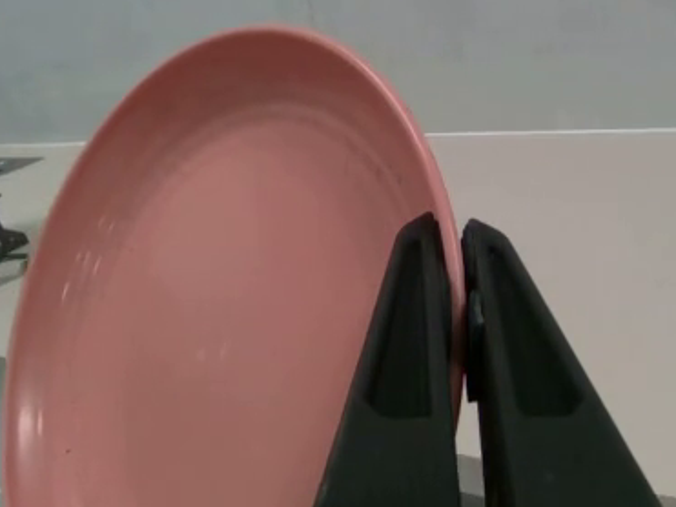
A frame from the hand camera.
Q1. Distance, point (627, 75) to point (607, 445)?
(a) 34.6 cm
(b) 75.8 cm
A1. b

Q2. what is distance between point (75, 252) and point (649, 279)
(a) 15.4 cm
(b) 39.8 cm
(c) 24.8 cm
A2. b

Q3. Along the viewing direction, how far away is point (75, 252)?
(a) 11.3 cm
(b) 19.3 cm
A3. b

